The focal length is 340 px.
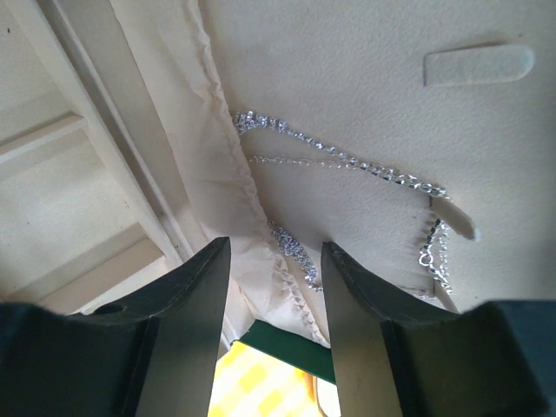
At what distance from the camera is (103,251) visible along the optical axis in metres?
0.204

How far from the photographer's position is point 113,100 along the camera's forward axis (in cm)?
13.9

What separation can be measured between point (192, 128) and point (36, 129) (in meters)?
0.093

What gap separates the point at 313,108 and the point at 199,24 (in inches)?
1.82

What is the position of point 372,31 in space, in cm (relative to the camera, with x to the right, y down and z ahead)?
(2.4, -4.6, 8.7)

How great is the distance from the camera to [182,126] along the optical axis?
14.1 centimetres

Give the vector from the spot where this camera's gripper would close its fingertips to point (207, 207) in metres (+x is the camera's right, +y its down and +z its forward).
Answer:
(-0.031, -0.018, 0.010)

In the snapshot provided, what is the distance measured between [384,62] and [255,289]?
0.136 m

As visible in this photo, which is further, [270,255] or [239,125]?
[270,255]

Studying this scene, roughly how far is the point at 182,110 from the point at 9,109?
0.305 feet

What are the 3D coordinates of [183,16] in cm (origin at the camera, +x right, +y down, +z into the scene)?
(-3.1, -6.3, 11.1)

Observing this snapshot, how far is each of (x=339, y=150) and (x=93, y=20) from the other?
0.348 ft

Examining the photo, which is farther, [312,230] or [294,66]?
[312,230]

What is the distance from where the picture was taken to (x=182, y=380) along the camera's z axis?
0.080m

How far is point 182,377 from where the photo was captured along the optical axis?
8.0 cm

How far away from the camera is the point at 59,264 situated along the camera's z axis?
7.50 inches

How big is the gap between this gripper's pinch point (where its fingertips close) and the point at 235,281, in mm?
64

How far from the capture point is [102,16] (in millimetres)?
130

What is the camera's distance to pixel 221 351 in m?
0.212

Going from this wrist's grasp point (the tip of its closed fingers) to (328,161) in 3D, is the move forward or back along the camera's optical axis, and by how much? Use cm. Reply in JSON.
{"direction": "back", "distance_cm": 3.0}

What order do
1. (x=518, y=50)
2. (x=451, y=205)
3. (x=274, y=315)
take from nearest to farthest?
(x=518, y=50) < (x=451, y=205) < (x=274, y=315)

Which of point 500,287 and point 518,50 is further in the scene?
point 500,287

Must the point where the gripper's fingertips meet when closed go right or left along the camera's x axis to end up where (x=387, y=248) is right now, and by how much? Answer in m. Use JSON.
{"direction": "right", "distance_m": 0.044}

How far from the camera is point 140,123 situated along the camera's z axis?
0.148 m

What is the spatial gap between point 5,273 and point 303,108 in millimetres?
176

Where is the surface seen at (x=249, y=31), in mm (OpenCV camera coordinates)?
(-9, -56, 107)

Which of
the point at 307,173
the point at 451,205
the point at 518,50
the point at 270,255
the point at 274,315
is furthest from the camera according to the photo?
the point at 274,315
